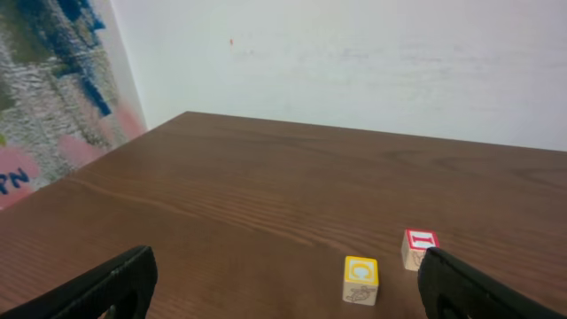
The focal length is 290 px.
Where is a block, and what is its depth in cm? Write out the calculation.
Location: (361, 267)
Endpoints: (343, 279), (378, 282)
Span in the image = √((378 − 343)² + (282 − 279)²) = 35 px
Physical span ≈ 3.0 cm
Distance = focal length × physical span ÷ span in the image = 290 × 3.0 ÷ 35 = 24.9 cm
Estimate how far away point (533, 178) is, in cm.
43.3
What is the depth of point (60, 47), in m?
0.648
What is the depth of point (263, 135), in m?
0.613
